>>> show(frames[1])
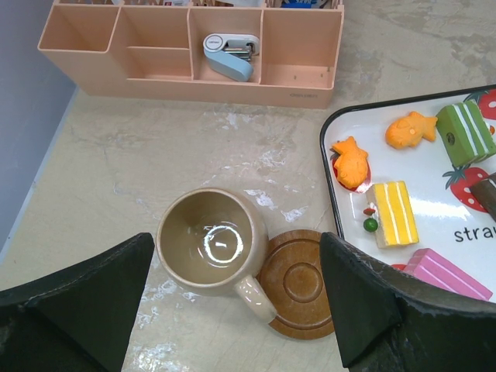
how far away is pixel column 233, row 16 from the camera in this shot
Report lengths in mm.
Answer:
327mm.
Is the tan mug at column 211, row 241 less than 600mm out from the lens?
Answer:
Yes
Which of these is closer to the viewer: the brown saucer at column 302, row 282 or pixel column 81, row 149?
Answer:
Pretty sure it's the brown saucer at column 302, row 282.
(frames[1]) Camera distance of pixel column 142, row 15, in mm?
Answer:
Maybe 337mm.
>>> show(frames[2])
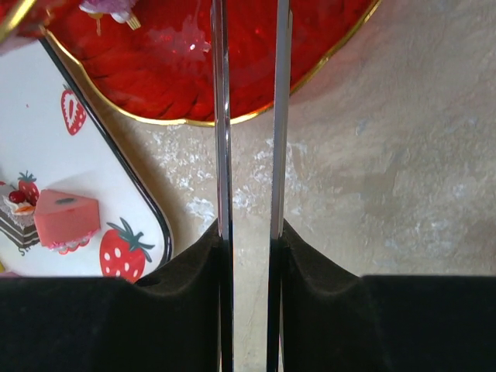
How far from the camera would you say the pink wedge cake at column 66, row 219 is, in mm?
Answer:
I'd say 254mm.
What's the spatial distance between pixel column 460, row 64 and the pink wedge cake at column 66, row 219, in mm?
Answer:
Roughly 295mm in a straight line.
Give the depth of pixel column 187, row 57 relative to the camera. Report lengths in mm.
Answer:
Pixel column 187, row 57 sits about 204mm away.
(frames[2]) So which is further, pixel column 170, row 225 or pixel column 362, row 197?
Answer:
Pixel column 170, row 225 is more distant.
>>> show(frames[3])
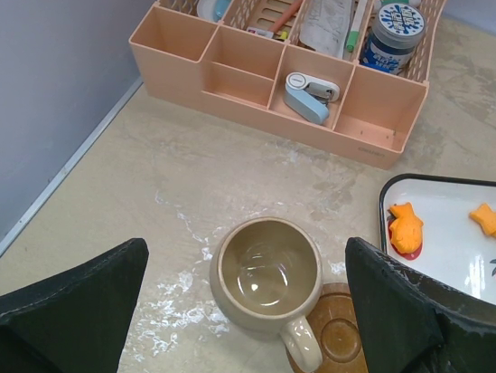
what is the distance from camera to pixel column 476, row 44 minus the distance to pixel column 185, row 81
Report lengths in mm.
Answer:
That's about 113mm.
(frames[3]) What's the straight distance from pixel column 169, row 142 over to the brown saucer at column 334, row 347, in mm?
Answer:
Approximately 293mm.
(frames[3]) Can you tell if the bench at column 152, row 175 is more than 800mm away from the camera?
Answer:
No
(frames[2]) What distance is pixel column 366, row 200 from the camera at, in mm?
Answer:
187mm or so.
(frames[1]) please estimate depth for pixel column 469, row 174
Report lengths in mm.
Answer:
The depth is 332mm.
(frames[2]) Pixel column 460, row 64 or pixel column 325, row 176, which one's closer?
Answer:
Pixel column 460, row 64 is in front.
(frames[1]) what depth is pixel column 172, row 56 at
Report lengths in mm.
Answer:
The depth is 356mm.
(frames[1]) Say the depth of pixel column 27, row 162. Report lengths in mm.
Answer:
Close to 406mm.
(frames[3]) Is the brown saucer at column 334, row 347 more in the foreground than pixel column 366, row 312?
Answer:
No
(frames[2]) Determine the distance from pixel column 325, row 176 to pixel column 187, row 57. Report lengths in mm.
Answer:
The distance is about 121mm.
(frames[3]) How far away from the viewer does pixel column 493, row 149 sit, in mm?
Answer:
I'd say 443mm.
